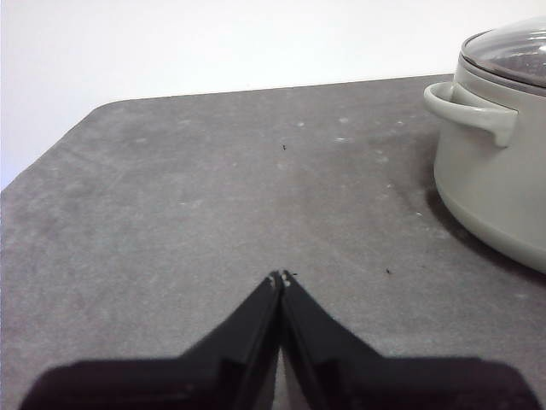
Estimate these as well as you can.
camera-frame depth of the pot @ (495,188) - 0.271m.
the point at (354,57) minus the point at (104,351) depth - 0.480m.
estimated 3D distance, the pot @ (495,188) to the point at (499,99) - 0.060m.
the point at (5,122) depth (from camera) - 0.741m.
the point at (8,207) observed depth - 0.427m.
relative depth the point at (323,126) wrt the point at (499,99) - 0.317m.
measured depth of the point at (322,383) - 0.068m.
